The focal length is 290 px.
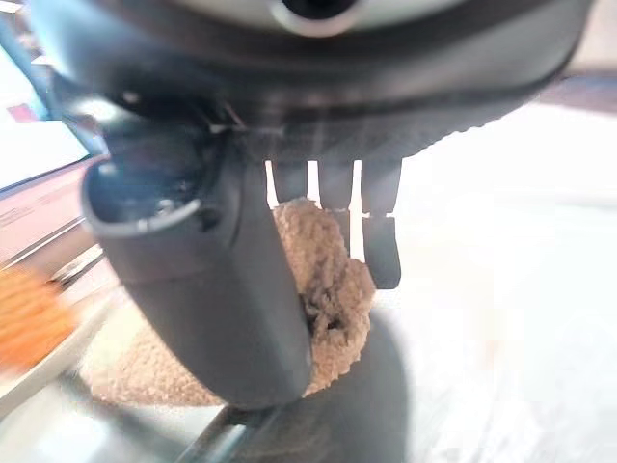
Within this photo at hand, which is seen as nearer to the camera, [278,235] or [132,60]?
[132,60]

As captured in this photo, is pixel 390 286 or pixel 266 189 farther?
pixel 390 286

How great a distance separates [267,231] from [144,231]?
23mm

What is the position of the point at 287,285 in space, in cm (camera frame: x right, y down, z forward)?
(-0.5, 1.1, 7.2)

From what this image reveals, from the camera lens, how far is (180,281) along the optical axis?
0.055 m

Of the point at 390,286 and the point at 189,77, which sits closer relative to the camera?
the point at 189,77

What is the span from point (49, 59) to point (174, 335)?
2.18 inches

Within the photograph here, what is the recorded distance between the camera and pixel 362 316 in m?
0.094

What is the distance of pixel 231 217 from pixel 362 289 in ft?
0.190

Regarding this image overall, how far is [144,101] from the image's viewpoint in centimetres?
4.8

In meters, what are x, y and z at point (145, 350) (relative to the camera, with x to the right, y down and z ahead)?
(-0.072, 0.048, 0.128)

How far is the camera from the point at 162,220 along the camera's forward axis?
4.9 centimetres

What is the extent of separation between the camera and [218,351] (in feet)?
0.220

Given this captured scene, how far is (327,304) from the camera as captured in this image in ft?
0.296

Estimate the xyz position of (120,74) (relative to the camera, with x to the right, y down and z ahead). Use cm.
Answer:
(-2.9, -2.6, 4.5)

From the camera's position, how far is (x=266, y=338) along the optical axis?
0.223 ft

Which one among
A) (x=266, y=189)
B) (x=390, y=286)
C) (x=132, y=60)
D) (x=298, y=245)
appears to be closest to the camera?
(x=132, y=60)

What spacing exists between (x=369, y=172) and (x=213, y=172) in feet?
0.213

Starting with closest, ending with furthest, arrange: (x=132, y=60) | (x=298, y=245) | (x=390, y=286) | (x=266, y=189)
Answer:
1. (x=132, y=60)
2. (x=266, y=189)
3. (x=298, y=245)
4. (x=390, y=286)

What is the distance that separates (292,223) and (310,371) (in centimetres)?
4.5

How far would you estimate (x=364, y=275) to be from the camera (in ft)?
0.321

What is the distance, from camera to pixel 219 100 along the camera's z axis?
0.160 ft

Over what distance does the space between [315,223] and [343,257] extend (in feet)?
0.049
